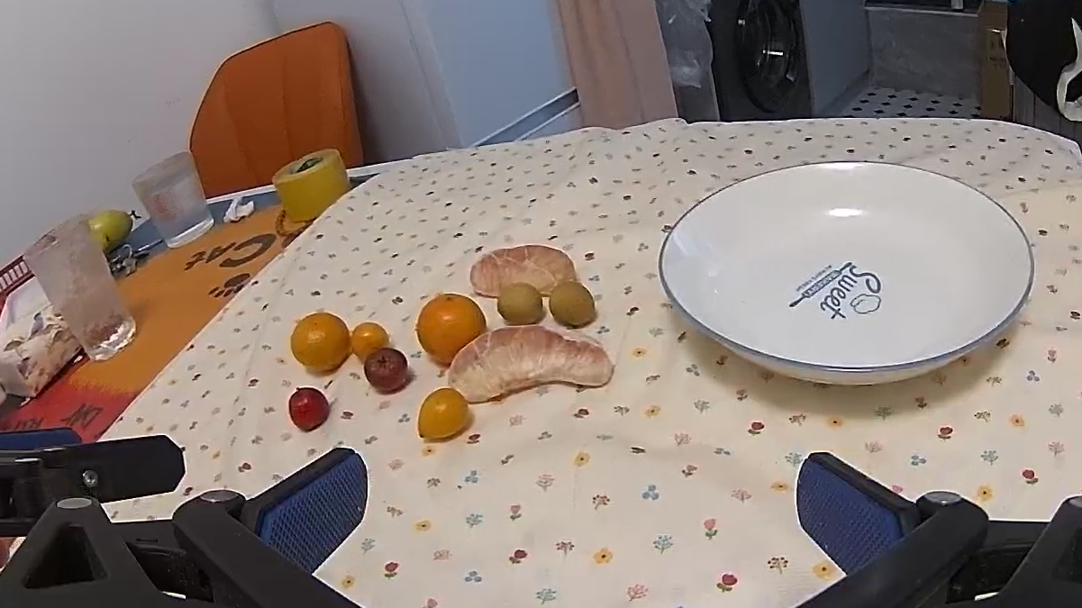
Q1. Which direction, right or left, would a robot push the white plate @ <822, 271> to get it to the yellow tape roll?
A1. left

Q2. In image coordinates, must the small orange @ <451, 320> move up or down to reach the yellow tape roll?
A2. up

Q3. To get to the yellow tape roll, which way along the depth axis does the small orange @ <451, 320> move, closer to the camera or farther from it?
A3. farther

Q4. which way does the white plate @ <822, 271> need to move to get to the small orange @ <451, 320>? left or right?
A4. left

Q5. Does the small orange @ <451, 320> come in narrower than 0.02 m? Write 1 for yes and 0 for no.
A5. 0

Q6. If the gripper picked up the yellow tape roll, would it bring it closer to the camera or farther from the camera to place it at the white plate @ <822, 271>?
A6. closer

